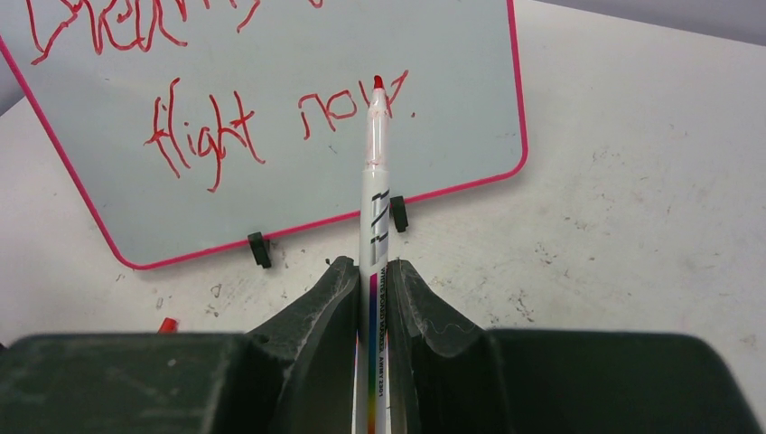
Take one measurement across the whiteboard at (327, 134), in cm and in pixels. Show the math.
Physical size ≈ 43.2 cm
Edges: (49, 134), (525, 134)
Apparent size = 525 - 49 = 476 px
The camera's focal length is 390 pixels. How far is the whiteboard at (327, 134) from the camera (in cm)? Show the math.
Depth = focal length · physical size / apparent size = 390 · 43.2 / 476 = 35.4 cm
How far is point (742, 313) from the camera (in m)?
0.33
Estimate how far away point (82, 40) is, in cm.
31.6
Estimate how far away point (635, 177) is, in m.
0.41
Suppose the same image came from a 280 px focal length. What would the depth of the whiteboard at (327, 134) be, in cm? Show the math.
Depth = focal length · physical size / apparent size = 280 · 43.2 / 476 = 25.4 cm
